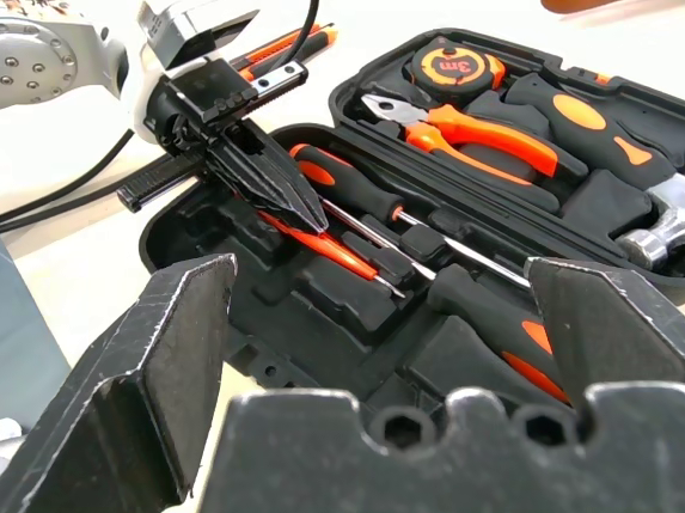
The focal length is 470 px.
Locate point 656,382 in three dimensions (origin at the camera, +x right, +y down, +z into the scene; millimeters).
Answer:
(42, 17, 63)

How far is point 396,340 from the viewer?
0.225 m

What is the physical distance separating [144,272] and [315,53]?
0.810ft

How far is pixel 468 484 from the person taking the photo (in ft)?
0.138

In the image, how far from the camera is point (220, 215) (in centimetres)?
27.4

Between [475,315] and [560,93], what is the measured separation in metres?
0.174

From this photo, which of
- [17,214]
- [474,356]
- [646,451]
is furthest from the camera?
[17,214]

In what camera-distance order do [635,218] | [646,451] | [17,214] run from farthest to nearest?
1. [17,214]
2. [635,218]
3. [646,451]

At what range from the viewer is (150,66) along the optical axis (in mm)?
231

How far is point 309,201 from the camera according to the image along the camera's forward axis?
0.248 meters

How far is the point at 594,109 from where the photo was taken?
0.951ft

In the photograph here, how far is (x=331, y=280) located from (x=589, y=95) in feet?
0.699

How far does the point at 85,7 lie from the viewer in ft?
0.814

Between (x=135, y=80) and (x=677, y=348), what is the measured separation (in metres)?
0.256

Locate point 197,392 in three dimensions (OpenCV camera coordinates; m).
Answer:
(-0.023, 0.022, 0.077)

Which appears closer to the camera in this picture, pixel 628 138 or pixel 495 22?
pixel 628 138

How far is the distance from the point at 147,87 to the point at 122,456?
22.3cm

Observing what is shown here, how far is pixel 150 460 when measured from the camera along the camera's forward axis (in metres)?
0.065

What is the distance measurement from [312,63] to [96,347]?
381 mm

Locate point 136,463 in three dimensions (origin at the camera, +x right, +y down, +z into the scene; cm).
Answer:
(-2.7, 2.7, 6.3)

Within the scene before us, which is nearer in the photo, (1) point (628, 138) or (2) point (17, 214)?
(1) point (628, 138)

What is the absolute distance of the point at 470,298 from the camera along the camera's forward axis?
8.60 inches

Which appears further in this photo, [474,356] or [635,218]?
[635,218]
